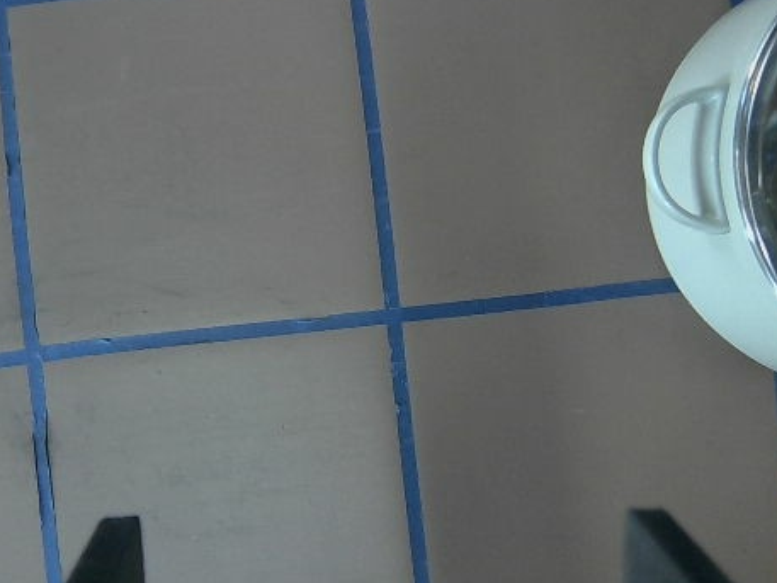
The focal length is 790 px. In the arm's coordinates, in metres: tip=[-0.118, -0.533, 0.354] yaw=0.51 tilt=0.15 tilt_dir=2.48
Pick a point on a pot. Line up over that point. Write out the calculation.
Pot: at (750, 135)
Going straight down, the gripper lands at: (368, 356)
Error right in the picture ≈ 0.180 m
Error up in the picture ≈ 0.116 m
Picture right, in the arm's axes = (cos(yaw), sin(yaw)) = (cos(0.51), sin(0.51)) = (0.873, 0.488)
Picture up, in the arm's axes = (-sin(yaw), cos(yaw)) = (-0.488, 0.873)
Move = error right × picture right + error up × picture up = 0.180 × (0.873, 0.488) + 0.116 × (-0.488, 0.873) = (0.101, 0.189) m
Goal = tip + move = (-0.118, -0.533) + (0.101, 0.189) = (-0.017, -0.344) m
Distance to move = √(0.101² + 0.189²) = 0.214 m
Lined up before moving (within 0.02 m)? 0.214 ≥ 0.02, so no
